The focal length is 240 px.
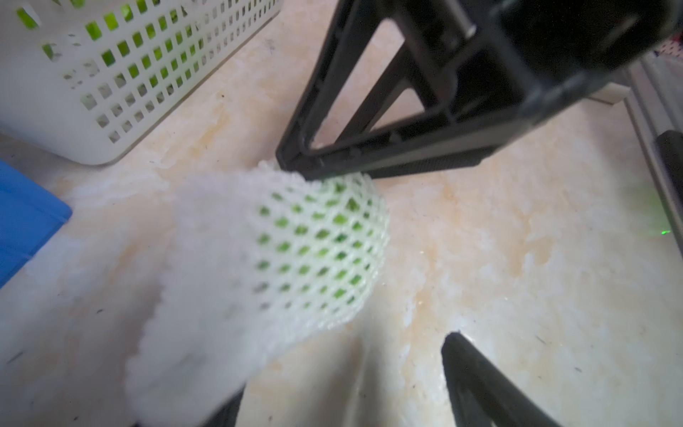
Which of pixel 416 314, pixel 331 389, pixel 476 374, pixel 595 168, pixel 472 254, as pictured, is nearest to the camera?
pixel 476 374

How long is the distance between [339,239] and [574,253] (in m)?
0.18

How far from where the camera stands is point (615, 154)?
23.1 centimetres

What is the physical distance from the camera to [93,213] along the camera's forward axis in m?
0.15

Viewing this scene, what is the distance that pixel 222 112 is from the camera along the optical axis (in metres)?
0.21

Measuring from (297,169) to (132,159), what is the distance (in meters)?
0.16

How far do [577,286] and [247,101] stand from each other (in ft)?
0.94

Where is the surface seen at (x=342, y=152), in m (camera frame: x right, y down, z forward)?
(-0.001, -0.020, 0.086)

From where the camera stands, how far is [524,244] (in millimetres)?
172

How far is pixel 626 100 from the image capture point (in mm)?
275

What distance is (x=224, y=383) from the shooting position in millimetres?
75

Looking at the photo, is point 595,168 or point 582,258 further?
point 595,168

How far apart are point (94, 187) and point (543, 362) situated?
297 millimetres

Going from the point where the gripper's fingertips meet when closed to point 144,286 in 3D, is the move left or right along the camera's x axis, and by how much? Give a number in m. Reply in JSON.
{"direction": "left", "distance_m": 0.113}

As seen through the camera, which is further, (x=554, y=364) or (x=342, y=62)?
(x=554, y=364)

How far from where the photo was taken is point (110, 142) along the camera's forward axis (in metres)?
0.15

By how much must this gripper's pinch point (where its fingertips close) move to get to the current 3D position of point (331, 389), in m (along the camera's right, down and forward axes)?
(-0.007, 0.033, 0.024)

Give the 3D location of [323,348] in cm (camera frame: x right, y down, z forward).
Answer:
(-1.1, 6.9, 12.8)

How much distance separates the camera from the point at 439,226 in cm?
17.2

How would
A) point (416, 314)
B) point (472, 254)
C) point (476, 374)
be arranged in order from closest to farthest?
point (476, 374) → point (416, 314) → point (472, 254)

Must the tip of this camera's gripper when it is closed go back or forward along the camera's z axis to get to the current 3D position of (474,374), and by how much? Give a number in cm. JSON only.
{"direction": "back", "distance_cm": 2.1}

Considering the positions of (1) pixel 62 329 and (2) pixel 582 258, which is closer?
(1) pixel 62 329

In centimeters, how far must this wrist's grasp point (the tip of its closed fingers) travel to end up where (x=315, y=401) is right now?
4.5

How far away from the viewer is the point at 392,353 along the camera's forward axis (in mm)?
130

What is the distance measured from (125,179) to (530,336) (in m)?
0.28

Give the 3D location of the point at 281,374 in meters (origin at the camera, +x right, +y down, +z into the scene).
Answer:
(-0.032, 0.077, 0.121)

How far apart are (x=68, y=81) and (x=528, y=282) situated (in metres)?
0.28
